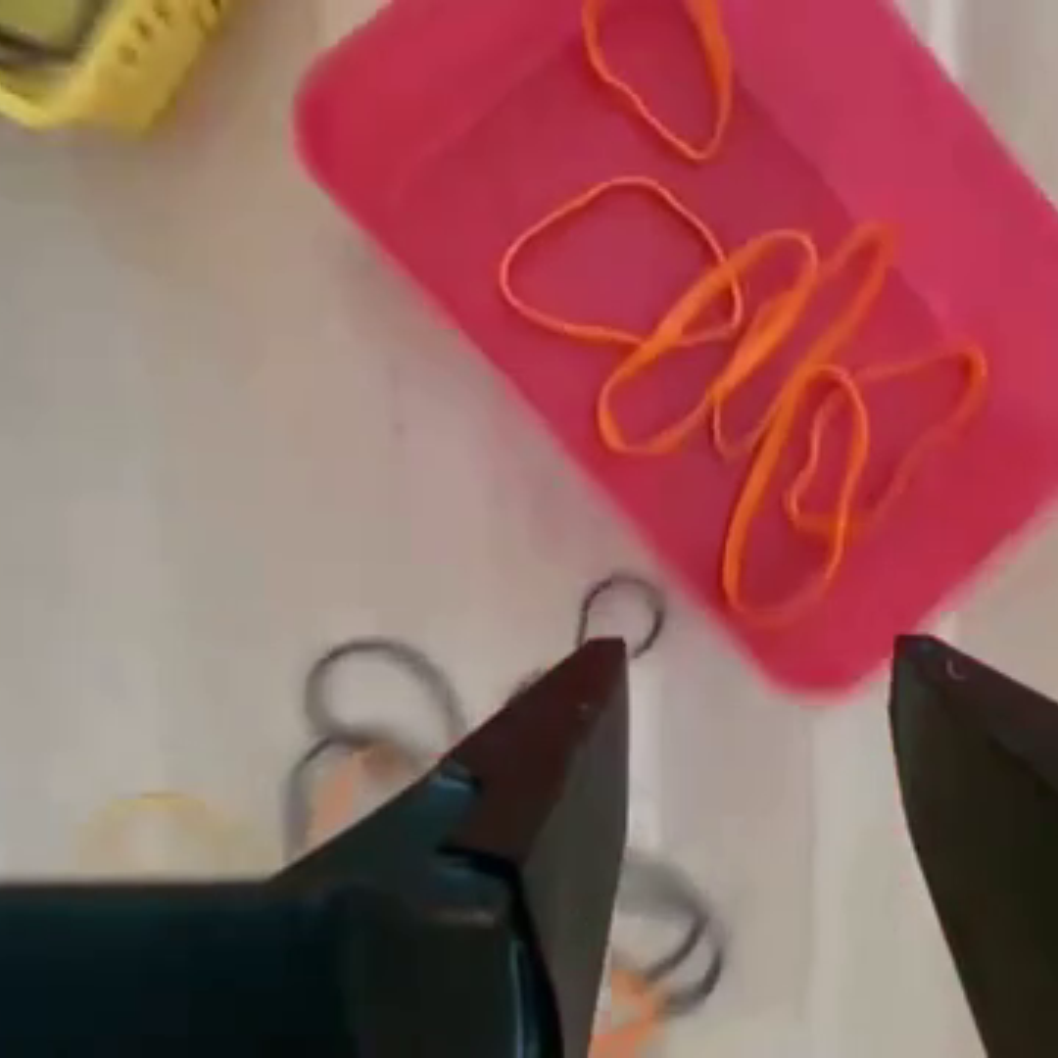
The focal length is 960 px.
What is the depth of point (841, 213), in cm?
28.6
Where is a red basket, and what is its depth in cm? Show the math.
Location: (465, 127)
Endpoints: (538, 417), (934, 61)
Size in the image = sqrt((934 - 538)**2 + (417 - 61)**2) = 532 px
Physical size ~ 13.8 cm
Depth = focal length * physical size / size in the image = 960 * 13.8 / 532 = 24.9 cm
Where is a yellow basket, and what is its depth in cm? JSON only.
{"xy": [113, 86], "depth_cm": 21.6}
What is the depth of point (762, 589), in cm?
28.5
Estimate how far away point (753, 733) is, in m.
0.292
